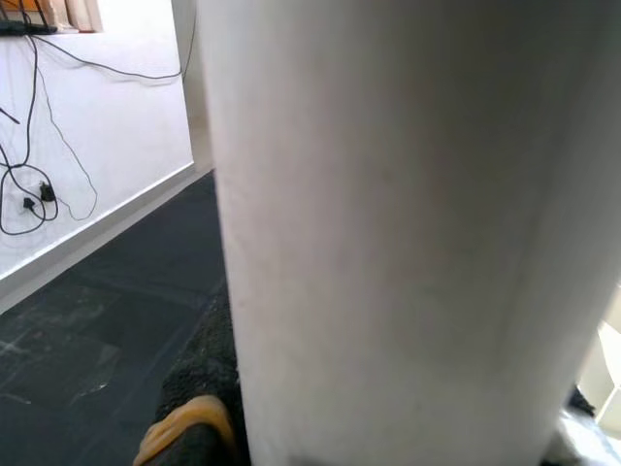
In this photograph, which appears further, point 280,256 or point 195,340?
point 195,340

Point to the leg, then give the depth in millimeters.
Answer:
[388,222], 44 millimeters

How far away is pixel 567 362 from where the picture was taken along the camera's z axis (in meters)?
0.06

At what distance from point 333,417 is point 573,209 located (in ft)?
0.14

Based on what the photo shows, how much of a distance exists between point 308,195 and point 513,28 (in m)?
0.03

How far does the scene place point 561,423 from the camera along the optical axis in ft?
0.21

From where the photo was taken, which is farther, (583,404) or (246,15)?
(583,404)

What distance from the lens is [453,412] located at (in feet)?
0.18

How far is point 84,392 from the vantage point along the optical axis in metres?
0.26

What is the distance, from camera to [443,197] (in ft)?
0.14

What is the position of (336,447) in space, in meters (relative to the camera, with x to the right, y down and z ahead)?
(0.003, 0.032, 0.058)

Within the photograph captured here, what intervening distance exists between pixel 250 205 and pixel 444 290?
2.5 centimetres

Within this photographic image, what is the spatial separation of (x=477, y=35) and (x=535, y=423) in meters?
0.06

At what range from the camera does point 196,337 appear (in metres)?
0.07

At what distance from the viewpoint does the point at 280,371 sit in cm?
5.6

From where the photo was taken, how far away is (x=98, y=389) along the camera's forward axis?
0.26 meters

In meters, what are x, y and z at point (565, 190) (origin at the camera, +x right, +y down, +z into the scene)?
(0.028, -0.005, 0.044)
